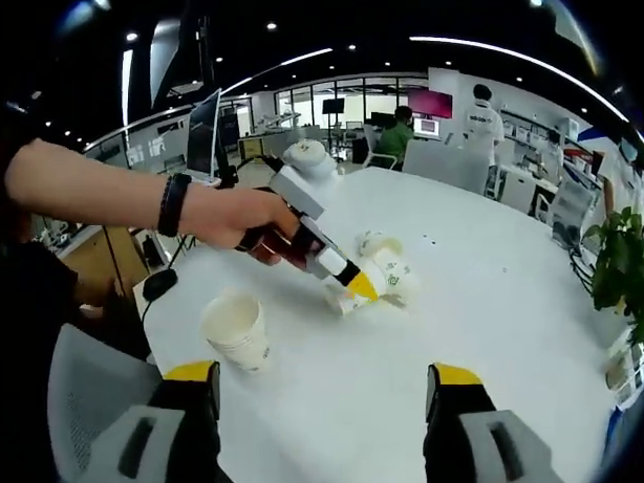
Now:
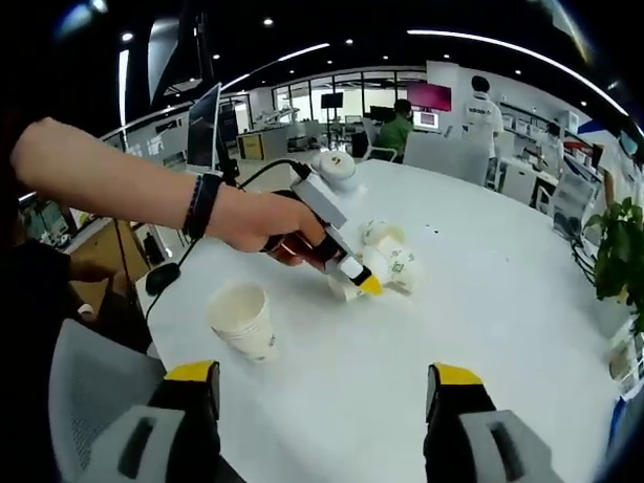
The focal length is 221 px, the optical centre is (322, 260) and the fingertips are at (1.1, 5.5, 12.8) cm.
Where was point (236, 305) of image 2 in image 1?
[231, 316]
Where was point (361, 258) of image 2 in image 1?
[349, 258]
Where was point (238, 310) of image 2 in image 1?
[233, 321]
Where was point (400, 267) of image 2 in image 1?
[395, 280]
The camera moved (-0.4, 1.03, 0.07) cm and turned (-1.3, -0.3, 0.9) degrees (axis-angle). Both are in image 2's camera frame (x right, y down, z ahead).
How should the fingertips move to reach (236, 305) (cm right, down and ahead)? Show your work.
In image 1: (231, 316)
Lens distortion: small
Corrected for the turn = (231, 316) rotated by (1.3, 0.3, -0.9) degrees = (234, 312)
Shift in y = 312 - 305 = 7 px, too small to triangulate
Depth: about 25.0 cm
Right of the camera: about -10.4 cm
Down from the camera: about 5.5 cm
Offset = (right, down, depth) - fingertips = (-10.4, 5.5, 25.0) - (1.1, 5.5, 12.8) = (-11.5, 0.0, 12.2) cm
Between the fingers? no
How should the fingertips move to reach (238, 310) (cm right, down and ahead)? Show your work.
In image 1: (233, 321)
Lens distortion: small
Corrected for the turn = (233, 321) rotated by (1.3, 0.3, -0.9) degrees = (236, 317)
Shift in y = 317 - 310 = 7 px, too small to triangulate
Depth: about 25.0 cm
Right of the camera: about -10.1 cm
Down from the camera: about 6.1 cm
Offset = (right, down, depth) - fingertips = (-10.1, 6.1, 25.0) - (1.1, 5.5, 12.8) = (-11.2, 0.6, 12.2) cm
Between the fingers? no
